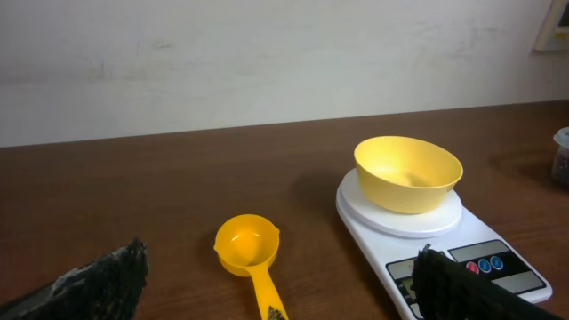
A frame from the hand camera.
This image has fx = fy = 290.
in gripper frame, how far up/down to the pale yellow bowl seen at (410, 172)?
Down by 111 millimetres.
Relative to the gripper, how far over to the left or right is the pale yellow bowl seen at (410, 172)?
Right by 167 millimetres.
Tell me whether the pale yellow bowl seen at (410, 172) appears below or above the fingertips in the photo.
Above.
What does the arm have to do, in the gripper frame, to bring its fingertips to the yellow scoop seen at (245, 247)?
Left by 43 millimetres, then down by 151 millimetres, then forward by 170 millimetres.
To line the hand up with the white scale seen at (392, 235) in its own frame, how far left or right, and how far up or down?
Right by 116 millimetres, then down by 136 millimetres.
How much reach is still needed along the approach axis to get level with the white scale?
Approx. 172 millimetres.
